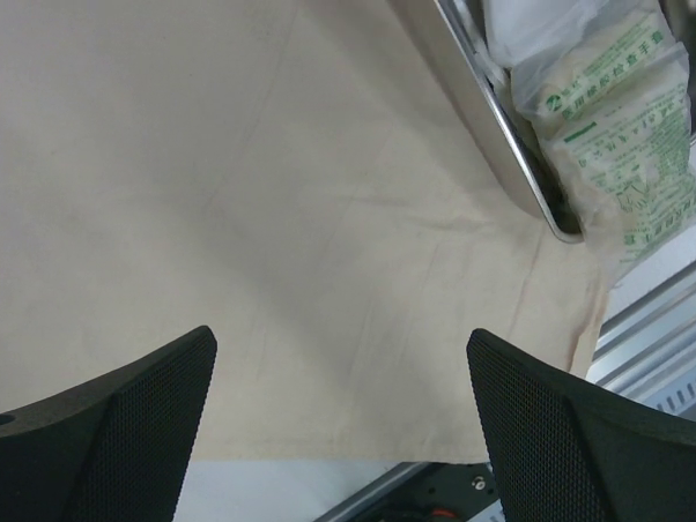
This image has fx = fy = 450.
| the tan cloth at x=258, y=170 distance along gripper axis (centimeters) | 15 |
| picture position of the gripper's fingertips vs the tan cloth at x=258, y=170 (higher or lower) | lower |
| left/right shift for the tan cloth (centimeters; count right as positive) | -5 |
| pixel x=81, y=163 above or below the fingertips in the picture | above |
